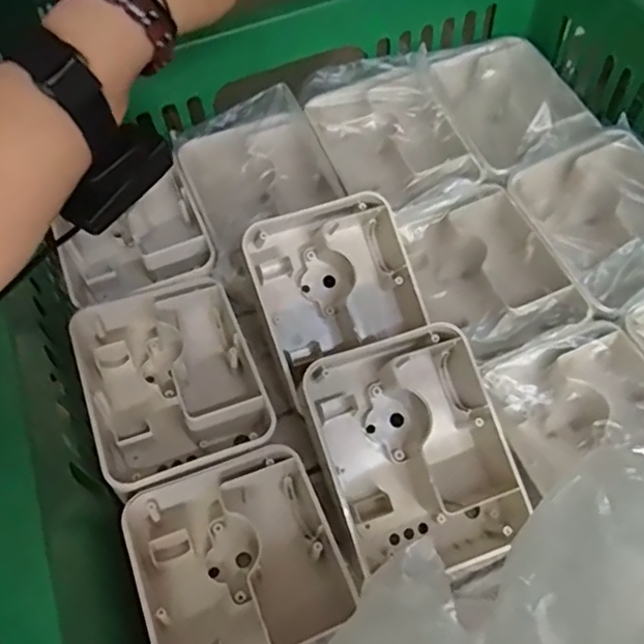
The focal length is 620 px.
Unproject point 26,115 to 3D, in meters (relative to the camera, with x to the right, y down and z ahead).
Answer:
(-0.143, -0.100, 0.299)

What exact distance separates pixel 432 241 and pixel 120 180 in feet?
0.71

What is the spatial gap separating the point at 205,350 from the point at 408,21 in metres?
0.30

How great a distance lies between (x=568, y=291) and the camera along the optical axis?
0.40 m

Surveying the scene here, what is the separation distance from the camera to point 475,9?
0.49m

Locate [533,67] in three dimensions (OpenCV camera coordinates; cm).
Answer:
(16.7, -20.1, 48.7)

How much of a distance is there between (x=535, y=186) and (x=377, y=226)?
127 mm

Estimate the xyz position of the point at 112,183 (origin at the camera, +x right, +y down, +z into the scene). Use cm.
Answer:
(-11.5, -7.6, 33.9)

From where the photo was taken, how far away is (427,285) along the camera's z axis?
444 millimetres

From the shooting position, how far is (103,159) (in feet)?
1.08

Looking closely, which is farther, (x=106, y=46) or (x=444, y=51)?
(x=444, y=51)

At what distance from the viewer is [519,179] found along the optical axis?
44.4 centimetres

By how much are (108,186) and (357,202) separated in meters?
0.15

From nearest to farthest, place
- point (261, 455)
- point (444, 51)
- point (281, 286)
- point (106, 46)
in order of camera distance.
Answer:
point (106, 46), point (261, 455), point (281, 286), point (444, 51)

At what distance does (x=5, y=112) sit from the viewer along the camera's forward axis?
0.30 metres

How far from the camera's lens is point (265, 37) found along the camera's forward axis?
1.463ft

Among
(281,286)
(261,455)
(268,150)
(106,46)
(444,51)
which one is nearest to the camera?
(106,46)

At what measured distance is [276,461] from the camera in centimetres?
34.7

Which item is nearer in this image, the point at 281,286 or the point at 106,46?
the point at 106,46

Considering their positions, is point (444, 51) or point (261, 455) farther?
point (444, 51)

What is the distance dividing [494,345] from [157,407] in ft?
0.71

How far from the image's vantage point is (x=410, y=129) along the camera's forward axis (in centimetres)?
46.4

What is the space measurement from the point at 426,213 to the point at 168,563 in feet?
0.91
